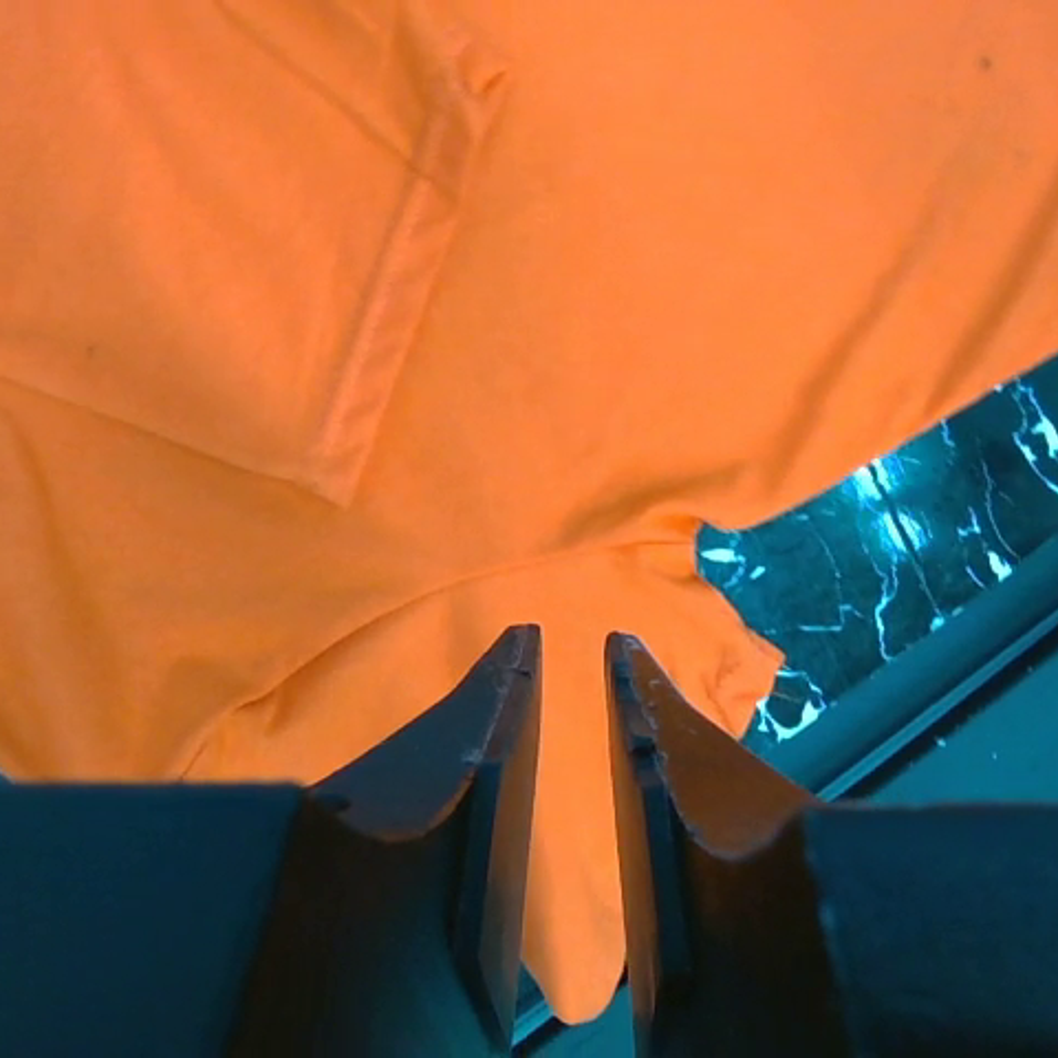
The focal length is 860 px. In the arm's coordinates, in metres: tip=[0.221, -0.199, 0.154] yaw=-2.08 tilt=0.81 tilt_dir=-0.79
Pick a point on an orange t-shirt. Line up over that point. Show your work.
Orange t-shirt: pixel (331, 340)
Where the gripper would land: (456, 553)
Offset right in the image ≈ -0.039 m
Offset up in the image ≈ 0.068 m
Image right, in the arm's axes = (cos(yaw), sin(yaw)) = (cos(-2.08), sin(-2.08)) = (-0.487, -0.873)
Image up, in the arm's axes = (-sin(yaw), cos(yaw)) = (0.873, -0.487)
Move = offset right × image right + offset up × image up = -0.039 × (-0.487, -0.873) + 0.068 × (0.873, -0.487) = (0.078, 0.001) m
New position = tip + move = (0.221, -0.199) + (0.078, 0.001) = (0.299, -0.198) m
Length of the move = √(0.078² + 0.001²) = 0.078 m
Already lined up (within 0.02 m)? 0.078 ≥ 0.02, so no
